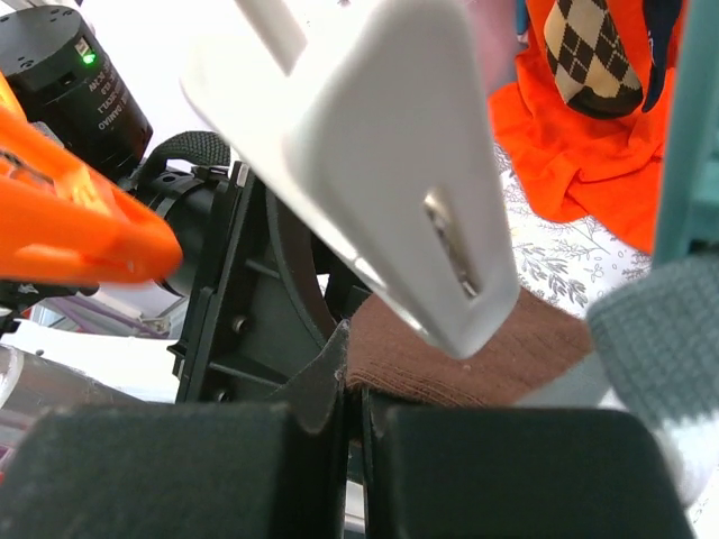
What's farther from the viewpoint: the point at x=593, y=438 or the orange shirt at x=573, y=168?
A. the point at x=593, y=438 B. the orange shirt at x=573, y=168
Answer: B
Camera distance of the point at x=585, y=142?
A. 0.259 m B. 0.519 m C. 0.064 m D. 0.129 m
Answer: B
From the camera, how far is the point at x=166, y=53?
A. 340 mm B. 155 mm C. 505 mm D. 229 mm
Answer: C
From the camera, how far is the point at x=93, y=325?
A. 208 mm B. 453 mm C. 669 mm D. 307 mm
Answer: C
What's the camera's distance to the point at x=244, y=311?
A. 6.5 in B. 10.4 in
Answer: A
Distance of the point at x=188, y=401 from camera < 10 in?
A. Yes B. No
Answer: A
